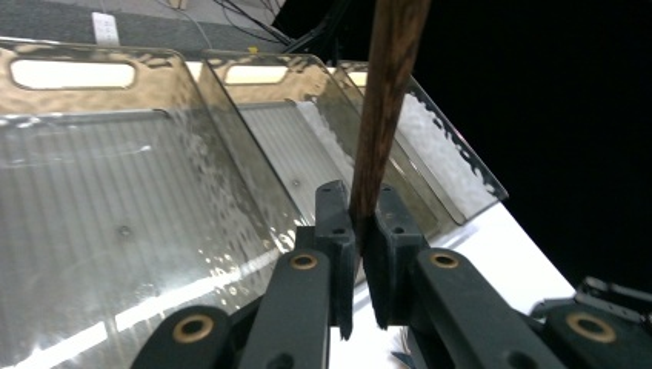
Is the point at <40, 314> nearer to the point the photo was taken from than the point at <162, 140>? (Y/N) Y
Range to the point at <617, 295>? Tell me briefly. Close to 308 mm.
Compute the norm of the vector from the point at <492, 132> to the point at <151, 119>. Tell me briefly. Just about 749 mm.
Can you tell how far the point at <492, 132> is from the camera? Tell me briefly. 805 mm from the camera.
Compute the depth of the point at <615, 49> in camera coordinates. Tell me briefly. Around 602 mm.
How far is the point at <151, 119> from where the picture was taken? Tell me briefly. Around 335 mm.
